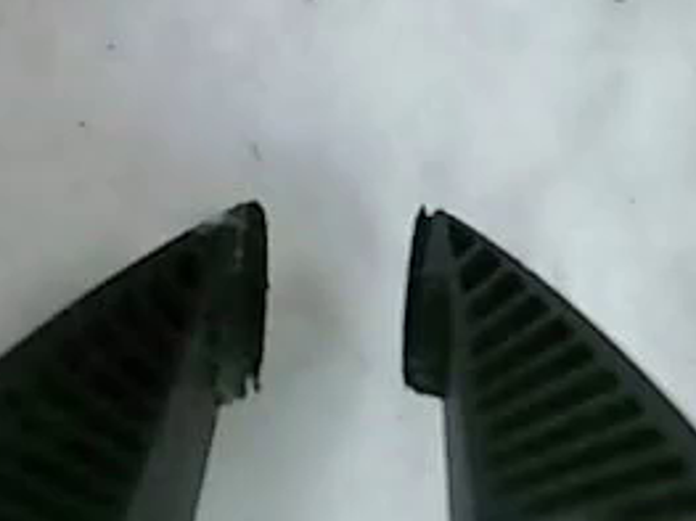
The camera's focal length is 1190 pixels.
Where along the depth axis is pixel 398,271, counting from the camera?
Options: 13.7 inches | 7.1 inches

7.1 inches

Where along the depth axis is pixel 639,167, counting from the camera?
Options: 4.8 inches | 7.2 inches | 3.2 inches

7.2 inches

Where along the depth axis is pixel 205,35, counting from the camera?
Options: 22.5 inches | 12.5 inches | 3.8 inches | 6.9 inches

6.9 inches

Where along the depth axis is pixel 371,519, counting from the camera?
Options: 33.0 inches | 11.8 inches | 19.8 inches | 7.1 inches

7.1 inches

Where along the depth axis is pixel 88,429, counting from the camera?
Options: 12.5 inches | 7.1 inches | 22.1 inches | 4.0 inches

4.0 inches

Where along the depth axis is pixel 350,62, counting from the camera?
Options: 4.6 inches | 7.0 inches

7.0 inches

